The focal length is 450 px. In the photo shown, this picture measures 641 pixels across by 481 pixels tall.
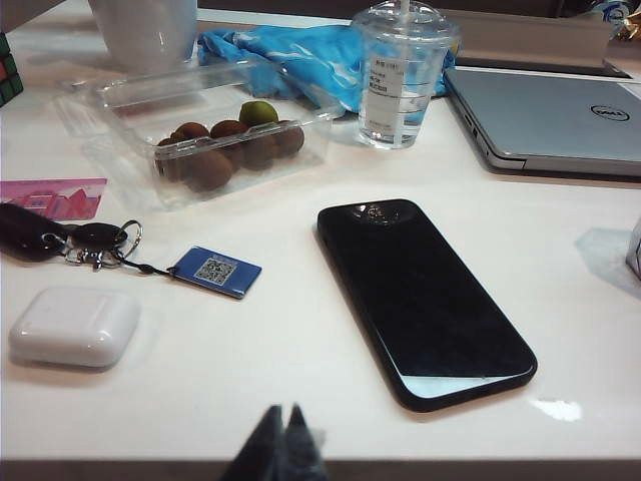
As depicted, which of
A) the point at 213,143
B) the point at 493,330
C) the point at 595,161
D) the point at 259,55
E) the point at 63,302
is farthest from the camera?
the point at 259,55

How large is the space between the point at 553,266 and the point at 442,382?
0.482 feet

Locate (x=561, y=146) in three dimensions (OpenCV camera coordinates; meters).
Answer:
(0.215, -0.088, 0.423)

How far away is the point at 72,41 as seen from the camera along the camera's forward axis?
0.606 m

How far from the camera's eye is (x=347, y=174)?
0.395 metres

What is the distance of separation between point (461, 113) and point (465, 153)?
3.20 inches

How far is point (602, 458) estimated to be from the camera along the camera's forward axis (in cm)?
21.2

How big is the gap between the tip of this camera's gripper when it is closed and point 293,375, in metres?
0.142

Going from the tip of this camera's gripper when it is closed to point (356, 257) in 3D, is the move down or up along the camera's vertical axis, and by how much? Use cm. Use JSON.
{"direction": "up", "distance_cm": 2.8}

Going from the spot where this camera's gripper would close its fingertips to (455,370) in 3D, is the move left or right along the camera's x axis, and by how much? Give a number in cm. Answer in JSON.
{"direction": "right", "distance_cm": 7.4}

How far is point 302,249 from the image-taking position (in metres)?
0.312

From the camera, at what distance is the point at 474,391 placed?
0.747 ft

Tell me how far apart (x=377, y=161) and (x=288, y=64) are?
0.572ft

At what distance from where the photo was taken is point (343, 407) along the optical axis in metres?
0.222

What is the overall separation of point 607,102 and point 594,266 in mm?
298

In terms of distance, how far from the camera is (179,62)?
0.543 meters

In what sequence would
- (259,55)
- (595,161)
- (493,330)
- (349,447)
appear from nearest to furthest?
1. (349,447)
2. (493,330)
3. (595,161)
4. (259,55)

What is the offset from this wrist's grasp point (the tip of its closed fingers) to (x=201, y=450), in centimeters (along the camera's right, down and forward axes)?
(-4.6, 5.3, 10.5)

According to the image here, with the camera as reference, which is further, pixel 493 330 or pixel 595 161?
pixel 595 161

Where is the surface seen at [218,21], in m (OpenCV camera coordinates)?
(-0.169, -0.338, 0.702)

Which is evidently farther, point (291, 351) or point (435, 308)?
point (435, 308)

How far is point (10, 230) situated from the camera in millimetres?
281

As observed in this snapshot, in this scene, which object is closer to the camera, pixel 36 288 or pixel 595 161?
pixel 36 288

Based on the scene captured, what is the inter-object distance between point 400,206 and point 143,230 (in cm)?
18.5

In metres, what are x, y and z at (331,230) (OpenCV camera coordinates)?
(0.001, -0.007, 0.315)

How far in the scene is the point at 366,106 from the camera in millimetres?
424

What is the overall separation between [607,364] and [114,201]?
33.9 centimetres
